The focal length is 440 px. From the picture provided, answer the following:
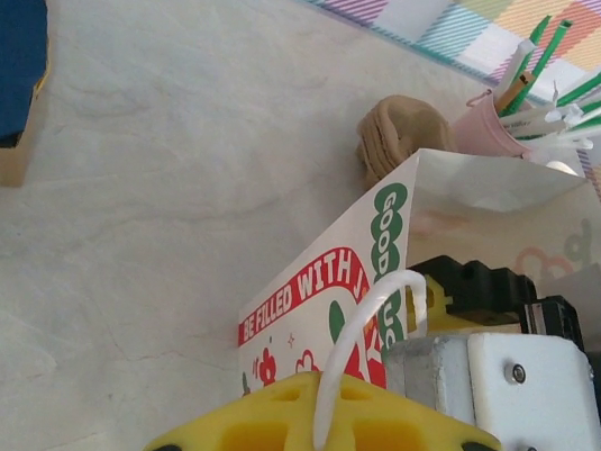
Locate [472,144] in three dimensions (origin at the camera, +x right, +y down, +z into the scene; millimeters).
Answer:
(218, -102, 551)

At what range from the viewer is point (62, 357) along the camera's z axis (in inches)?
12.62

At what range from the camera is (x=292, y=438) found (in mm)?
66

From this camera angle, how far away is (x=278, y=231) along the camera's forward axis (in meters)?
0.449

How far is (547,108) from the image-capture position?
17.10 inches

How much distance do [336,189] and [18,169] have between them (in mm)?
306

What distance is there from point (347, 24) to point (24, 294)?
0.544 metres

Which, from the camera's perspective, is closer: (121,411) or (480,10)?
(121,411)

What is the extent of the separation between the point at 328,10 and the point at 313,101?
0.203 meters

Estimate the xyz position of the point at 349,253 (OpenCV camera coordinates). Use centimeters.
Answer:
(2.1, 1.2, 18.3)

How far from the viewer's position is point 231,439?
70 mm

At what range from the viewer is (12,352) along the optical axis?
0.309 m

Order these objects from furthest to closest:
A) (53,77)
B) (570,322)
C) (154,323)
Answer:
(53,77) > (154,323) > (570,322)

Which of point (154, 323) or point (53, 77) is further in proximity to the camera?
point (53, 77)

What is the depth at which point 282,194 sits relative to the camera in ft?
1.539

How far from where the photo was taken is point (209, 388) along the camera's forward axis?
35.8 cm

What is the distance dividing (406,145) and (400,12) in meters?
0.271

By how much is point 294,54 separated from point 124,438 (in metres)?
0.461

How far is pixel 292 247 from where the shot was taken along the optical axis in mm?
449

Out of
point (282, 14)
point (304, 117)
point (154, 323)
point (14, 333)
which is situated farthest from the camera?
point (282, 14)

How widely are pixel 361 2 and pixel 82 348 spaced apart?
591 mm

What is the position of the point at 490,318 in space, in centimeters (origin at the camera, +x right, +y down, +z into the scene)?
(8.0, 3.9, 18.3)

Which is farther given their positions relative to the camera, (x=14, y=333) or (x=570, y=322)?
(x=14, y=333)
